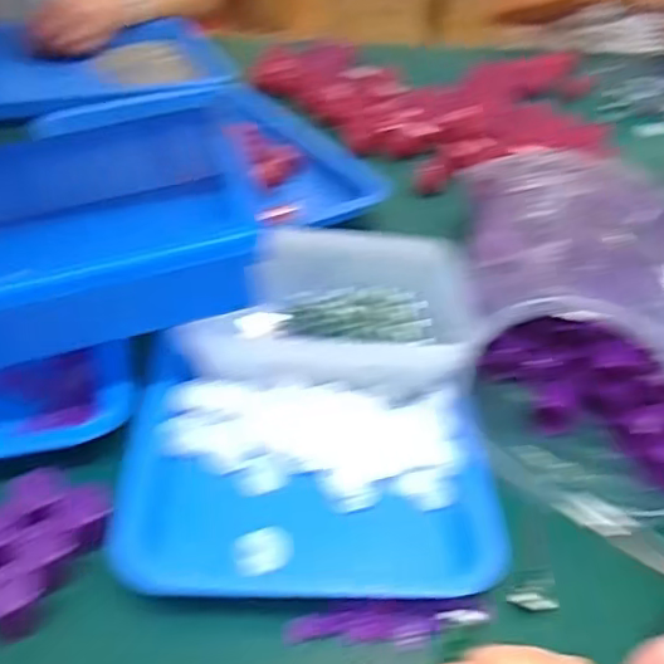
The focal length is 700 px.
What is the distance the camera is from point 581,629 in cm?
41.4

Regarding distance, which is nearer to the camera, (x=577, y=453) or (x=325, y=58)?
(x=577, y=453)

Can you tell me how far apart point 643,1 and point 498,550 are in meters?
1.166

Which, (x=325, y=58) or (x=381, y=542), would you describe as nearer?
(x=381, y=542)

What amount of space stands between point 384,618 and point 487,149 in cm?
62.0

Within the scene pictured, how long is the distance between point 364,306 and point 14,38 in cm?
66.6

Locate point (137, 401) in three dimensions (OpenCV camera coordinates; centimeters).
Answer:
(-13.3, 4.8, 47.9)

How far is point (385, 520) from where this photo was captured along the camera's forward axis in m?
0.448

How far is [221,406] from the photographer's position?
48.6cm

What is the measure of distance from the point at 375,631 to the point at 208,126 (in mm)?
457

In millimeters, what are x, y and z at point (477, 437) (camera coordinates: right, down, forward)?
(100, 72, 479)

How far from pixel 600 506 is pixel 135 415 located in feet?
1.051

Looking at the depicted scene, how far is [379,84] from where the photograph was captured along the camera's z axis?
1.015 m

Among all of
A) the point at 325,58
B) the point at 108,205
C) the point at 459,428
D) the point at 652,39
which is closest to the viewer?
the point at 459,428

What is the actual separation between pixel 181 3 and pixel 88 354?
76.0 centimetres

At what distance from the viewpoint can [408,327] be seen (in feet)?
1.764

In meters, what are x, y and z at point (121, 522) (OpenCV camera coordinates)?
(-0.123, 0.111, 0.406)

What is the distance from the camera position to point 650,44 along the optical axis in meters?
1.249

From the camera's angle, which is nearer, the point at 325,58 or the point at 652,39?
the point at 325,58

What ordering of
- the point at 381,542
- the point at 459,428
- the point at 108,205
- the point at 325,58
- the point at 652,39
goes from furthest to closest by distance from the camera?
the point at 652,39
the point at 325,58
the point at 108,205
the point at 459,428
the point at 381,542

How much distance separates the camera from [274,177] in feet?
2.541

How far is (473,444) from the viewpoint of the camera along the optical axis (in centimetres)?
47.6

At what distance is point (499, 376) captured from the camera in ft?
1.826
